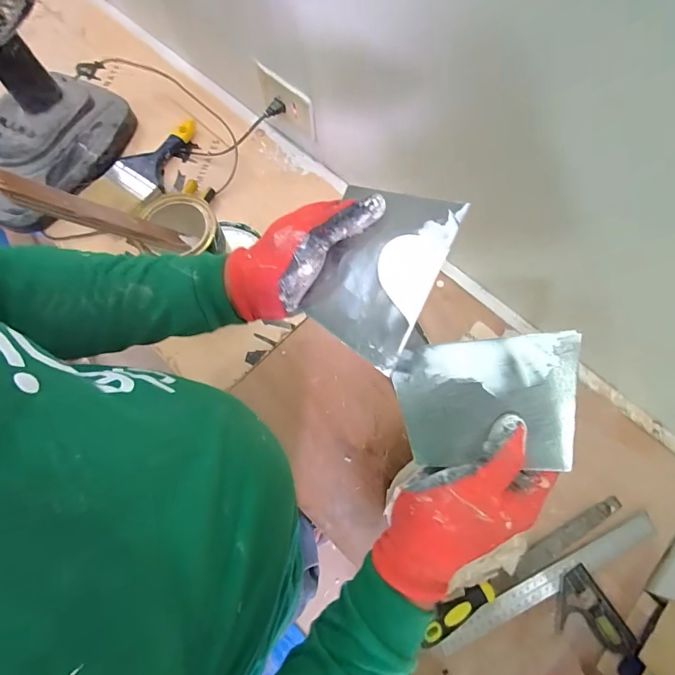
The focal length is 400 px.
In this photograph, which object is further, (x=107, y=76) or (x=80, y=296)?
(x=107, y=76)

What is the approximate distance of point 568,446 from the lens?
28.5cm

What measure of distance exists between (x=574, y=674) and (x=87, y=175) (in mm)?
1006

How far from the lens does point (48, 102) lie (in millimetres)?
680

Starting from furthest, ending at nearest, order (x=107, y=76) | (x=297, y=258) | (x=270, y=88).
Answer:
1. (x=107, y=76)
2. (x=270, y=88)
3. (x=297, y=258)

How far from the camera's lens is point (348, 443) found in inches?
21.81

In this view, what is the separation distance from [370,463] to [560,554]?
25.7cm

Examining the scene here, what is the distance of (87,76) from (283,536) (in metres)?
0.95

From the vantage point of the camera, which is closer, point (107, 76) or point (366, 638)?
point (366, 638)

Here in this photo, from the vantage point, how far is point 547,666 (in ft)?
1.52

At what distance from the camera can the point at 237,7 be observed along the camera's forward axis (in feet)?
2.69

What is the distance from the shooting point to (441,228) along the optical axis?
31.1 cm

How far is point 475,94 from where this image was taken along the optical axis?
497 millimetres

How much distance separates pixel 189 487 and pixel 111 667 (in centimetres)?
10.5

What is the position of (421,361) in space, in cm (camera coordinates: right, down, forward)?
(7.1, 2.0, 33.6)

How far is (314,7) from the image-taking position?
2.740ft

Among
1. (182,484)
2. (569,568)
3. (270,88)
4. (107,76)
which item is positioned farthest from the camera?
(107,76)

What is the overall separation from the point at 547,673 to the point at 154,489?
0.51 metres

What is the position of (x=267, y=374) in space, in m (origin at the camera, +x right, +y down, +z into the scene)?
(-0.103, 0.054, 0.590)

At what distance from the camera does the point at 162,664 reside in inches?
7.70

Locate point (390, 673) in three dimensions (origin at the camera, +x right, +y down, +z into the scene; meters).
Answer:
(0.035, 0.224, 0.266)

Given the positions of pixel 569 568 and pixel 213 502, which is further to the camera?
pixel 569 568

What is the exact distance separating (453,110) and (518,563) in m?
0.58
